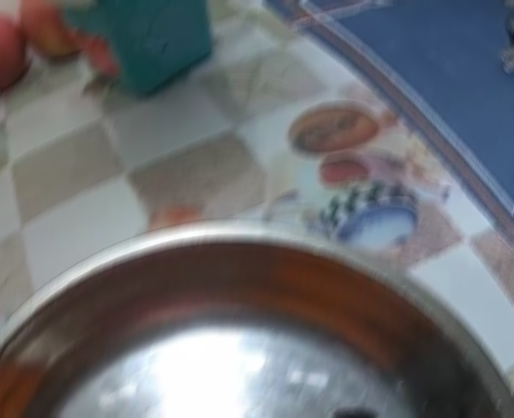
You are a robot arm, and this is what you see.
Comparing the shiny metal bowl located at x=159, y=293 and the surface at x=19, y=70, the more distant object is the surface at x=19, y=70.
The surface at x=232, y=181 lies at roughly 24.3 centimeters from the camera.
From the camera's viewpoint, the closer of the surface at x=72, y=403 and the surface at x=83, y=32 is the surface at x=72, y=403.
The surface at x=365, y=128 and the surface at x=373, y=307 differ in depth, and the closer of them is the surface at x=373, y=307.
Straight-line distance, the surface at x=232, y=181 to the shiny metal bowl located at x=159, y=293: 7.8 centimeters.
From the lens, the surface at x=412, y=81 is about 28.4 centimeters away.
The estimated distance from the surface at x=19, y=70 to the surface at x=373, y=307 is 33.5 centimeters.
